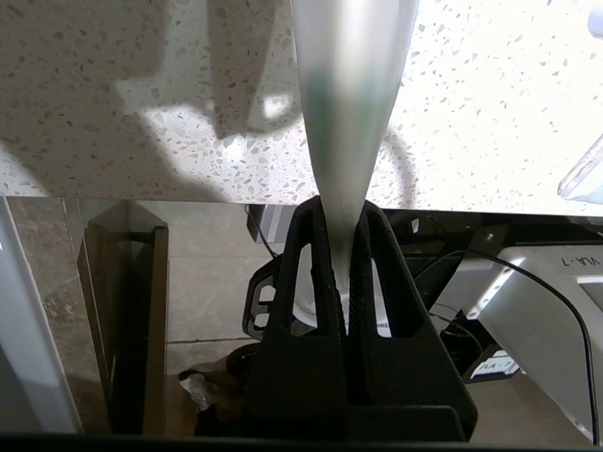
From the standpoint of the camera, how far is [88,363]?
0.761m

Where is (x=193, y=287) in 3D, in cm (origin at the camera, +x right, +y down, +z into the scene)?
(-41.1, 23.3, 155.7)

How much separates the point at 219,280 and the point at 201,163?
139.5 centimetres

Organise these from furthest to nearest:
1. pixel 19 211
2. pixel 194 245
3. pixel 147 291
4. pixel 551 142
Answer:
pixel 194 245 > pixel 147 291 > pixel 19 211 > pixel 551 142

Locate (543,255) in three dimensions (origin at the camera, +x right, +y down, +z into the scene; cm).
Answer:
(30.1, 3.7, 50.3)

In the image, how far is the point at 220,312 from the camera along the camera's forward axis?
170.6 centimetres

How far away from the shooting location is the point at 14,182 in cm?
20.9

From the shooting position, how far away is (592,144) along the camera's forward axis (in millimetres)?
276

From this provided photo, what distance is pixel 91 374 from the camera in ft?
2.572

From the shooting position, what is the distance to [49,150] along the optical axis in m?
0.201

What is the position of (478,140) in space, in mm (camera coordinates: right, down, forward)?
(110, -53, 253)

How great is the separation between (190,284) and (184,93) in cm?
142.3

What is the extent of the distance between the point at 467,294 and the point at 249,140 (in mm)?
395

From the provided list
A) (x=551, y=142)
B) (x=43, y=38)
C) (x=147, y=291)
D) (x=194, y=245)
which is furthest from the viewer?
(x=194, y=245)

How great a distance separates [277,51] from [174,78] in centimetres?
4.9

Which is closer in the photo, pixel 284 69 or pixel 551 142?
pixel 284 69

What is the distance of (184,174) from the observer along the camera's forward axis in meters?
0.226

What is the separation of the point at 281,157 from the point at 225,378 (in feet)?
6.541

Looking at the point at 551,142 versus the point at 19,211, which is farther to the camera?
the point at 19,211

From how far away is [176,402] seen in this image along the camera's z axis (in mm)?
1944

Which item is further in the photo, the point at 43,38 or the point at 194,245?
the point at 194,245

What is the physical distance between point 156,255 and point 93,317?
51.6 cm

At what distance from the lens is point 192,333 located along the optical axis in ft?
5.748
